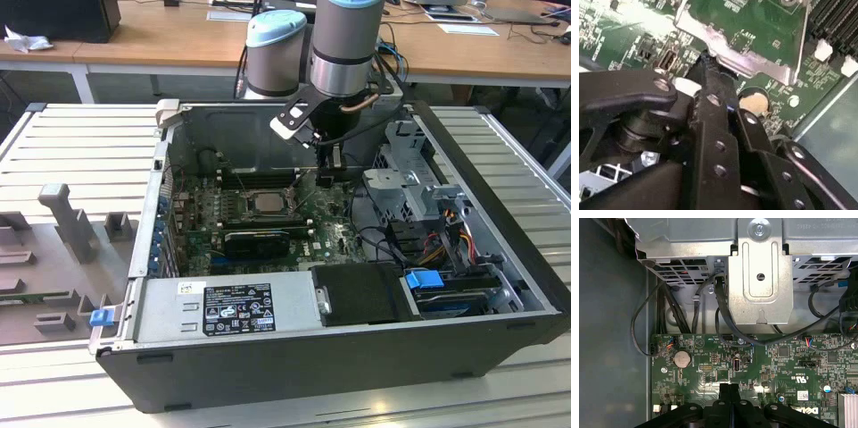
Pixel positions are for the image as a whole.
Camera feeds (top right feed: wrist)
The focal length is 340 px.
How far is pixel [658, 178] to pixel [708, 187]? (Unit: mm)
~12 millimeters
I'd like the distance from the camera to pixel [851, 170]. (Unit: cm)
18.7 centimeters from the camera.
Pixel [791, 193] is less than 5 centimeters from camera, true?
No
